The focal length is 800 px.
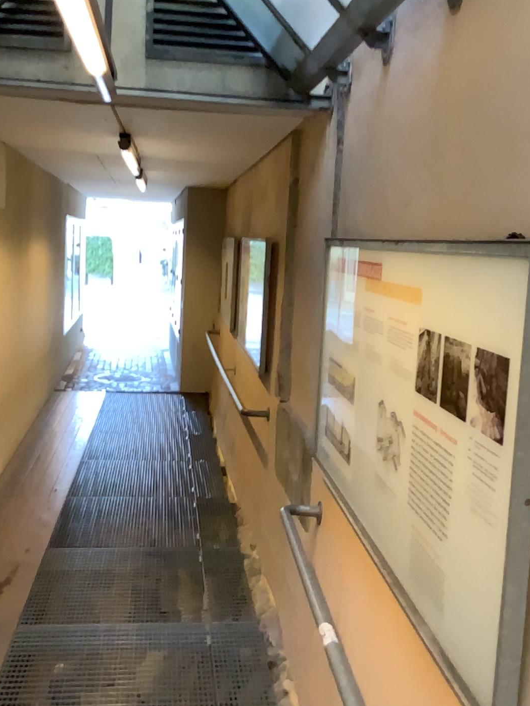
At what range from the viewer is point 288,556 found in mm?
4116

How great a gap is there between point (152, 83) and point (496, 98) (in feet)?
7.69

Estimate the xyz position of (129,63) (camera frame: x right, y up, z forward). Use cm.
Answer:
(-61, 130, 355)

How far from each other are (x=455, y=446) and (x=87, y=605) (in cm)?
309

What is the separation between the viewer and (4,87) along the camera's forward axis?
12.1ft

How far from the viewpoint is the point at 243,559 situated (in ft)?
16.0

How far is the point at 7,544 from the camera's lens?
15.8ft

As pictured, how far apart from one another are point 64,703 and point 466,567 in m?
2.40

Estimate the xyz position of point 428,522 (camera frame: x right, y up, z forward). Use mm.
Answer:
(374, -386, 1843)

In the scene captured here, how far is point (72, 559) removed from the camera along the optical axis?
15.5ft

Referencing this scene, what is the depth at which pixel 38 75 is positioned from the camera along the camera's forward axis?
3.61 m

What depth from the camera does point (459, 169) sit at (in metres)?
1.88

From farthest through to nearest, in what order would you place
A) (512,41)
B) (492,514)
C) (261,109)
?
(261,109)
(512,41)
(492,514)

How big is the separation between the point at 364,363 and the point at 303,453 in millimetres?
1611

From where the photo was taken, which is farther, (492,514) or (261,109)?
(261,109)

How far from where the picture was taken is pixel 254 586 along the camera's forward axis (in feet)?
14.9

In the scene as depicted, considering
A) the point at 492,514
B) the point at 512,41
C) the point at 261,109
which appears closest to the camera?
the point at 492,514

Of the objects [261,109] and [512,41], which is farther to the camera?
[261,109]

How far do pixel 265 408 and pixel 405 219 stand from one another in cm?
280

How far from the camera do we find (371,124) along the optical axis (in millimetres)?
2663

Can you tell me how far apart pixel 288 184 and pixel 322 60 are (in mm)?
1828

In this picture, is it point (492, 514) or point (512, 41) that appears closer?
point (492, 514)

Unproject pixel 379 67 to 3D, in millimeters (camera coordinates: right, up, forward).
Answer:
(369, 920, 2548)
